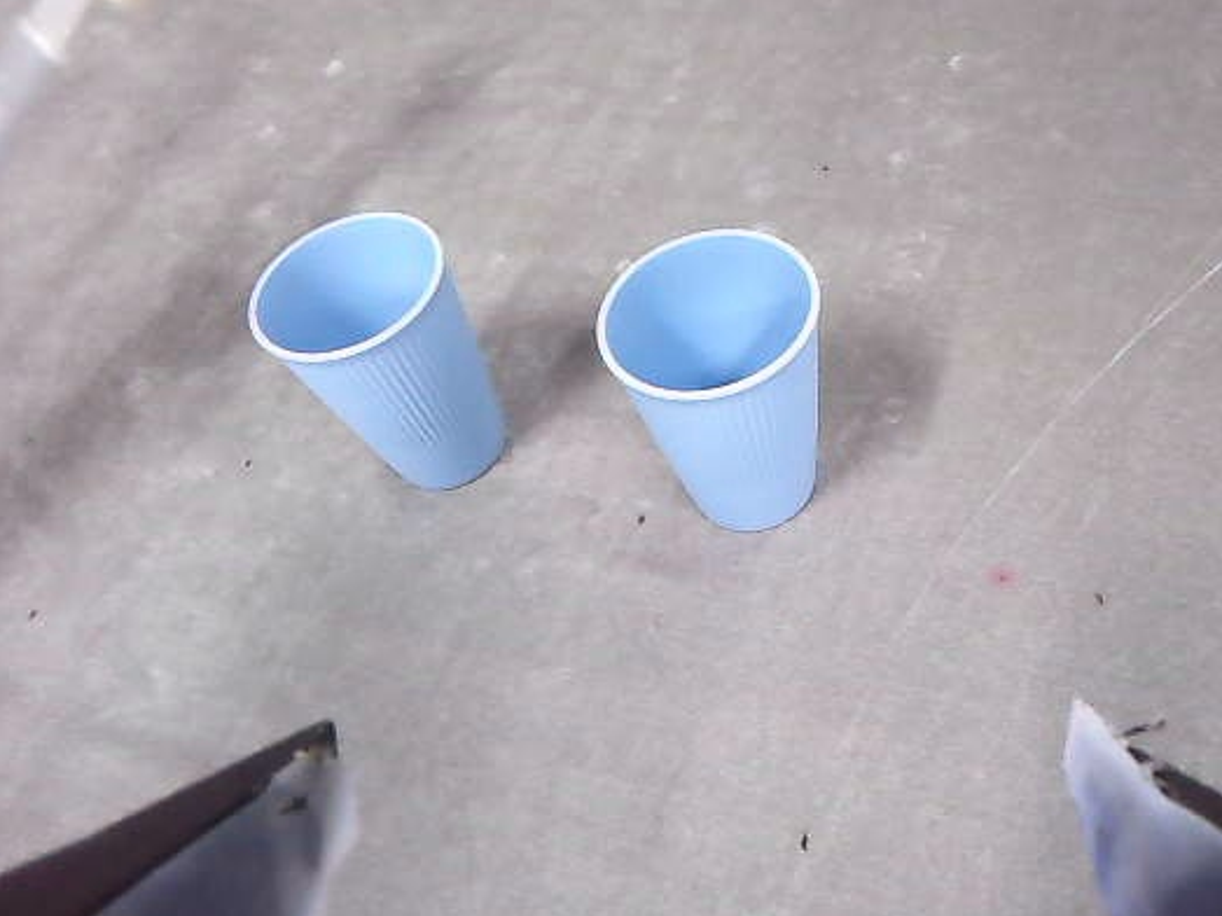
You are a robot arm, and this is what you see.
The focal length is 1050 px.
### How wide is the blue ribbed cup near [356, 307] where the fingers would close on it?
roughly 0.072 m

